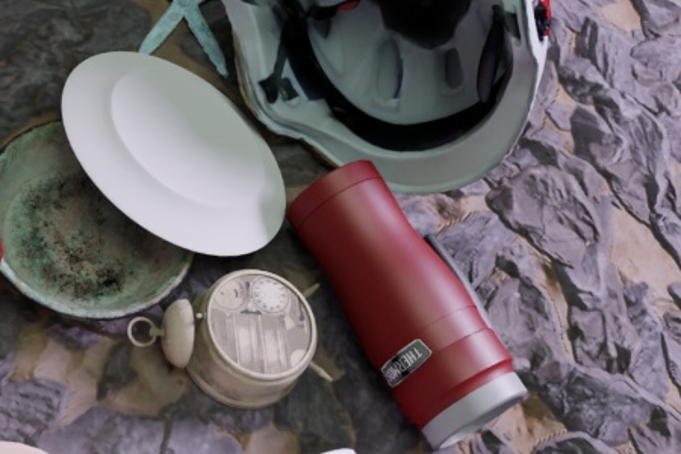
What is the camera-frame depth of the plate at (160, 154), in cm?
100.7
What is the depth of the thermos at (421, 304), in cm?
99.8
